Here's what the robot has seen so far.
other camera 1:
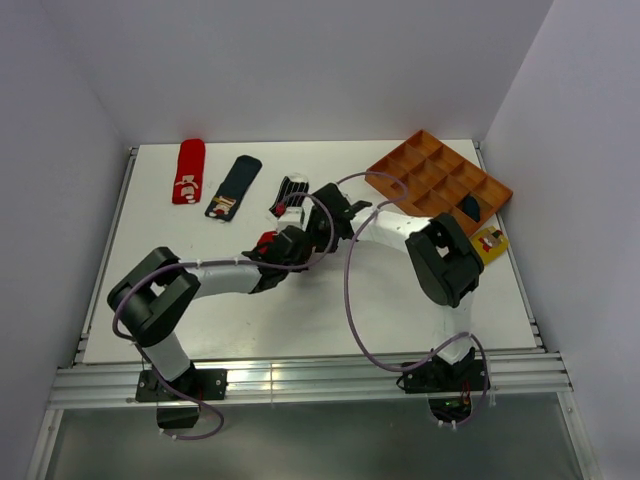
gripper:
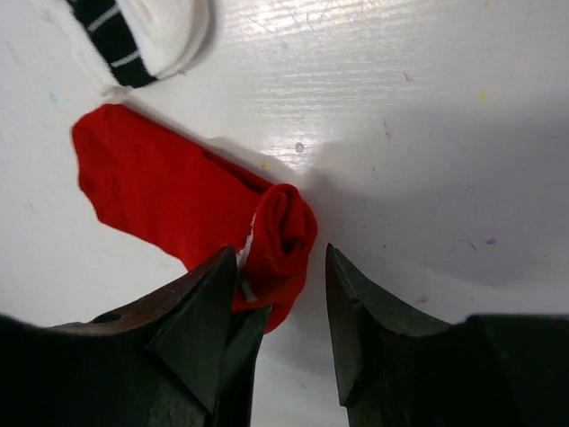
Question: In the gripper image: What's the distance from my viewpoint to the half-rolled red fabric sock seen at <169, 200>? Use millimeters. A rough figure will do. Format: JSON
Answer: {"result_mm": 190}

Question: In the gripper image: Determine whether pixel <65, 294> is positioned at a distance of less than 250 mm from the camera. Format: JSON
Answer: {"result": false}

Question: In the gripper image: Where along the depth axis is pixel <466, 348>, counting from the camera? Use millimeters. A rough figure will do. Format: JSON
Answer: {"result_mm": 36}

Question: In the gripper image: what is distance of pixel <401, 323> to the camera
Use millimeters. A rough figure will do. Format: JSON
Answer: {"result_mm": 72}

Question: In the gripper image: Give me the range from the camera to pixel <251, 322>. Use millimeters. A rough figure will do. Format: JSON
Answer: {"result_mm": 157}

